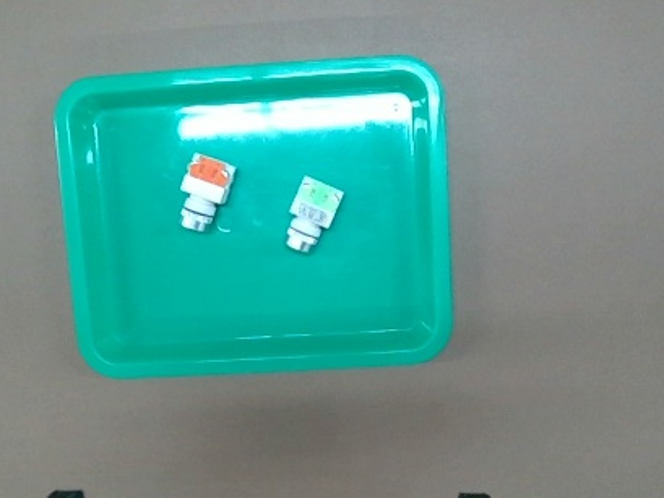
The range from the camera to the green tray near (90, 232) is 55.0 centimeters.
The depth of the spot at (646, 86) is 55.9 centimeters.
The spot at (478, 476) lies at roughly 59.0 centimeters from the camera.
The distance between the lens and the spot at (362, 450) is 58.8 centimeters.
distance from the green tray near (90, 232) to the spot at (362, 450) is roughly 31.9 centimeters
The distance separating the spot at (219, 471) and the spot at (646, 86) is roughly 52.1 centimeters.
